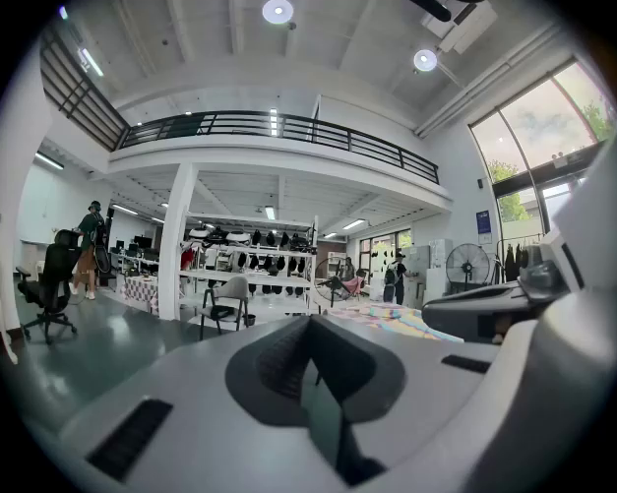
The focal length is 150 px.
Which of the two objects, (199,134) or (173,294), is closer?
(173,294)

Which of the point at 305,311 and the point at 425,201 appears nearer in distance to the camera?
the point at 305,311

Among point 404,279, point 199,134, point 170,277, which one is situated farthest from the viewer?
point 404,279

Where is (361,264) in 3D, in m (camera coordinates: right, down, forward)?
(2.149, 0.722, 5.816)

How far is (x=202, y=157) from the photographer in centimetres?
172.2

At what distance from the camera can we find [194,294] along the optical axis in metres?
2.067

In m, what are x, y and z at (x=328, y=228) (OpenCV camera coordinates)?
(0.728, -0.655, 5.443)

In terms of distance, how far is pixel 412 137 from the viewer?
10.123 ft

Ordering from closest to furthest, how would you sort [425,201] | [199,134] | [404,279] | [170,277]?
[170,277] < [199,134] < [425,201] < [404,279]

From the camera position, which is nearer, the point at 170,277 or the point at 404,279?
the point at 170,277

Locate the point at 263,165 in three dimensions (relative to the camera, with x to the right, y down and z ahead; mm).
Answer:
(-639, -1142, 1903)

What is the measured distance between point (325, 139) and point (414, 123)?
3.020 meters

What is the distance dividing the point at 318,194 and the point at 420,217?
9.704ft

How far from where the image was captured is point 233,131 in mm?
2074

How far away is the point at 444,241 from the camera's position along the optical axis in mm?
2635

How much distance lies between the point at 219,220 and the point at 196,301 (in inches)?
56.10

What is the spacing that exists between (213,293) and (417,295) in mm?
4136

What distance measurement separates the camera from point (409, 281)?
11.178 ft

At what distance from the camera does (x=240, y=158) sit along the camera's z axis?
1.832 metres

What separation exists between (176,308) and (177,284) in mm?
357

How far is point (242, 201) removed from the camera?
12.141ft

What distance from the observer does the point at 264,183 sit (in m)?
2.865

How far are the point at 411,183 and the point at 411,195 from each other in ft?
0.842
